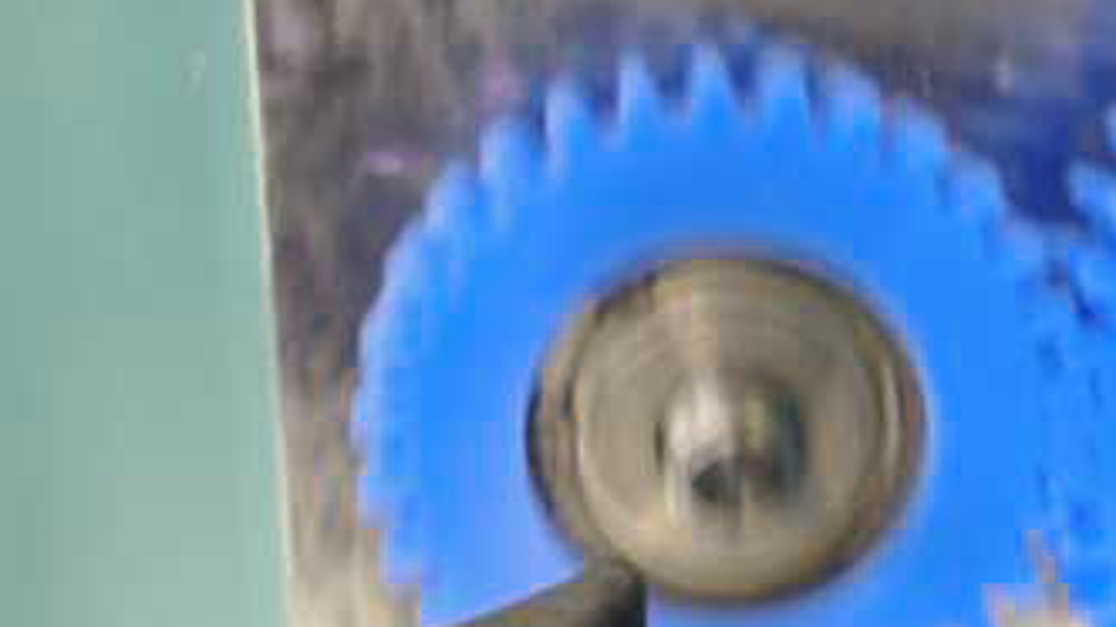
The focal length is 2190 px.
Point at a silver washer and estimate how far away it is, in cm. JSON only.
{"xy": [729, 426], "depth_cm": 18.8}
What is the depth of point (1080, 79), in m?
0.220
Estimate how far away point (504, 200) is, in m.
0.181
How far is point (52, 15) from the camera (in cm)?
23.2
